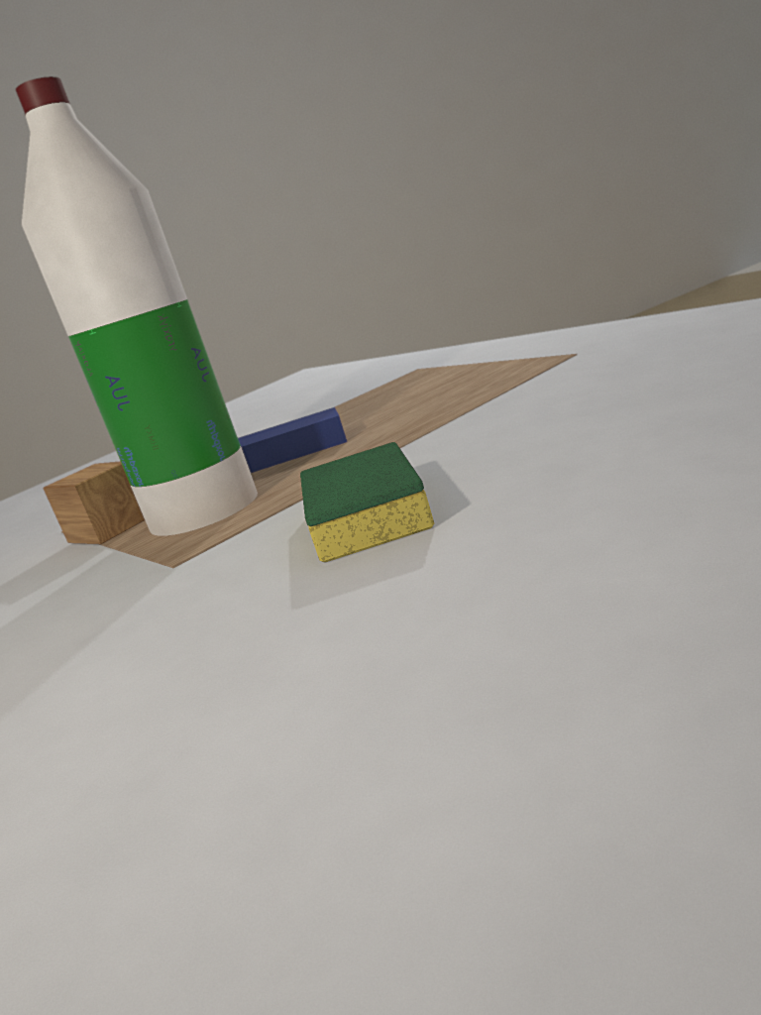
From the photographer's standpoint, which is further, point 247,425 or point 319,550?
point 247,425

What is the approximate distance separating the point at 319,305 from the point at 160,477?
3.065 meters

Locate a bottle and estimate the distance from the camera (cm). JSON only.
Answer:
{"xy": [129, 321], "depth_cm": 51.9}

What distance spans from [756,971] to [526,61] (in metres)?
4.340

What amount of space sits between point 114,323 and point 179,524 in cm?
14.8

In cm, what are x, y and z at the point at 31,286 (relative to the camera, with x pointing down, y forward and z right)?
(-83.7, 292.7, -132.6)

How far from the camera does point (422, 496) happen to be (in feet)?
1.410

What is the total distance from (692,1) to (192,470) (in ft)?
16.194

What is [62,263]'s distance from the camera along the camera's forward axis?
50.7 centimetres

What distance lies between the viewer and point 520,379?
72.0 centimetres

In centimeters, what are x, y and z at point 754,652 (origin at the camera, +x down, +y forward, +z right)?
(4.8, 25.3, 12.3)

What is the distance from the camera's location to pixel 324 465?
52.0cm

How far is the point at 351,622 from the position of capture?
14.06 inches

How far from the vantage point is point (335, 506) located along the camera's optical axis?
430 mm

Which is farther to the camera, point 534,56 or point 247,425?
point 534,56

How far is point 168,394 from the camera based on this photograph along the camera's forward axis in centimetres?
53.8

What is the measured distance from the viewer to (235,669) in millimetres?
347

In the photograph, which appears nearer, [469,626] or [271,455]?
[469,626]
